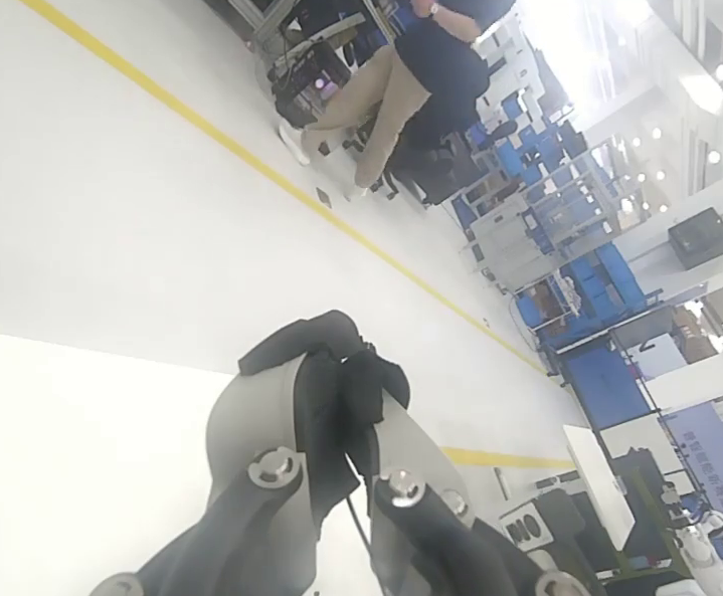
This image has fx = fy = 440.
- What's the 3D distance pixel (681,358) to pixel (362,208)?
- 5.95 m
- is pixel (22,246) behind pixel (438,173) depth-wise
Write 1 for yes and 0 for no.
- 0
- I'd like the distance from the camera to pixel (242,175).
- 2.21 m
